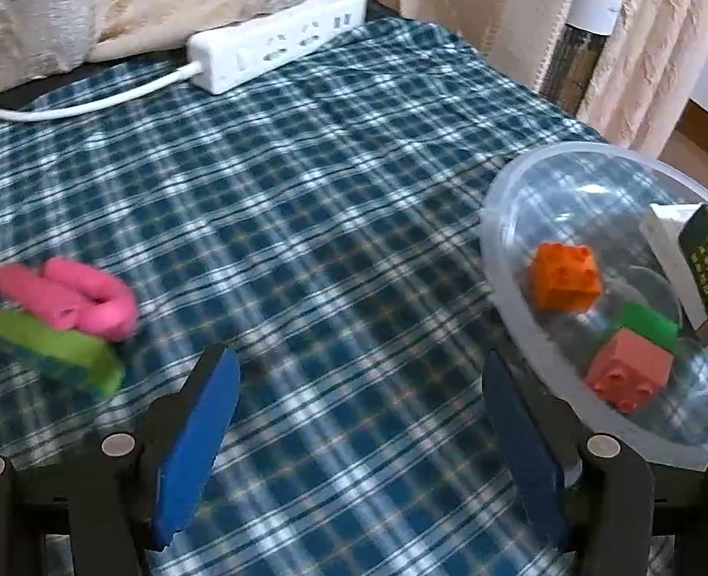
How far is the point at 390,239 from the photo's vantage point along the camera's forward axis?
0.255m

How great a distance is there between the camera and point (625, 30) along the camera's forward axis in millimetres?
657

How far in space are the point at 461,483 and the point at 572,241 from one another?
170 mm

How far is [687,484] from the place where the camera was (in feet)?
0.215

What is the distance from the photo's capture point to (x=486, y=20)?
483mm

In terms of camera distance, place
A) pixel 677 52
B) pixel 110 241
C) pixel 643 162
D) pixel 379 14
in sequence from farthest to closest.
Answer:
pixel 677 52, pixel 379 14, pixel 643 162, pixel 110 241

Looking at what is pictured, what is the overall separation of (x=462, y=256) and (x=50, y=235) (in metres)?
0.238

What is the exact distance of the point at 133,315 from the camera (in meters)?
0.191

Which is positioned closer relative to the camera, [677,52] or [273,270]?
[273,270]

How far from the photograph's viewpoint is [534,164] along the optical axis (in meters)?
0.263

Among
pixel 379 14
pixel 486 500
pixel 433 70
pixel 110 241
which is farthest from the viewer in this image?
pixel 379 14

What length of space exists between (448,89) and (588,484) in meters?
0.358

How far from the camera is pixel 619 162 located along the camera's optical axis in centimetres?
28.9

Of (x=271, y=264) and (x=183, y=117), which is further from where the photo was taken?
(x=183, y=117)

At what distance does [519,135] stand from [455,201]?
0.345 feet

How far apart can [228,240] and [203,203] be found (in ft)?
0.112

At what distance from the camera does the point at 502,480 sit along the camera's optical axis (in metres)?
0.181

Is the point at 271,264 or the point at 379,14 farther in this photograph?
the point at 379,14

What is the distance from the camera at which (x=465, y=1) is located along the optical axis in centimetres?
48.1

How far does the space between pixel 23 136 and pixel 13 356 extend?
0.197 m

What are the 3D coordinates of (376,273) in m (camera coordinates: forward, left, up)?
(0.240, -0.011, 0.007)

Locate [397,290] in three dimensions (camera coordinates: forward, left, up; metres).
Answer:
(0.235, -0.022, -0.001)

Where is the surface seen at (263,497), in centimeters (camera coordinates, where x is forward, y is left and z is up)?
(16.9, 3.5, -8.3)
